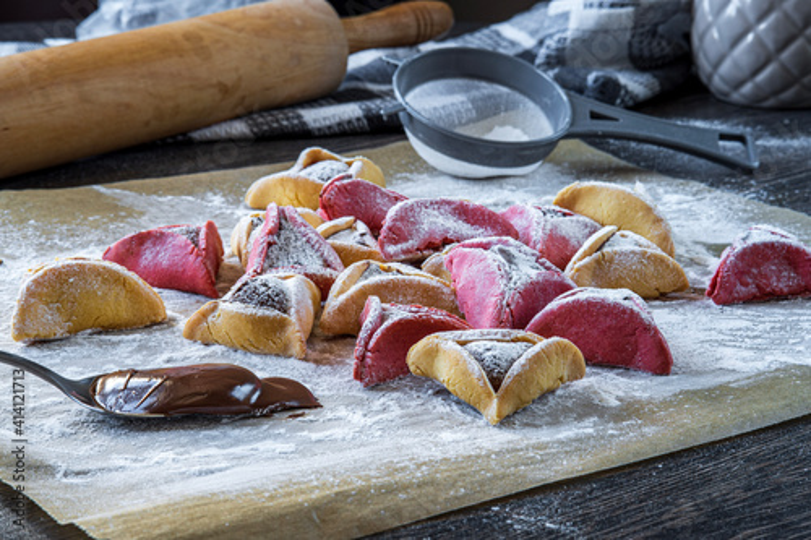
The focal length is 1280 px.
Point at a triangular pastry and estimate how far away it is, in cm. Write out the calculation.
Location: (497, 367)
Opposite edges: (407, 362), (584, 372)
Size in pixels = √((584 - 407)² + (372 - 362)²) = 177 px
Actual size ≈ 6.3 cm
Distance = focal length × actual size / size in pixels = 1280 × 6.3 / 177 = 45.6 cm
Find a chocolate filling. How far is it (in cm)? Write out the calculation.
Location: (198, 391)
Opposite edges: (91, 390), (317, 399)
Size in pixels = √((317 - 91)² + (399 - 390)²) = 226 px
Actual size ≈ 8.0 cm
Distance = focal length × actual size / size in pixels = 1280 × 8.0 / 226 = 45.3 cm
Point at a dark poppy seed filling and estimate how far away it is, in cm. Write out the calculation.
Location: (497, 357)
Opposite edges: (464, 349), (531, 347)
Size in pixels = √((531 - 464)² + (349 - 347)²) = 67 px
Actual size ≈ 2.4 cm
Distance = focal length × actual size / size in pixels = 1280 × 2.4 / 67 = 45.9 cm
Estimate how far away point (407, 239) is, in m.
0.579
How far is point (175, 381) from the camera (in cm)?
45.4
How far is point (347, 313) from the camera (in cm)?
51.6
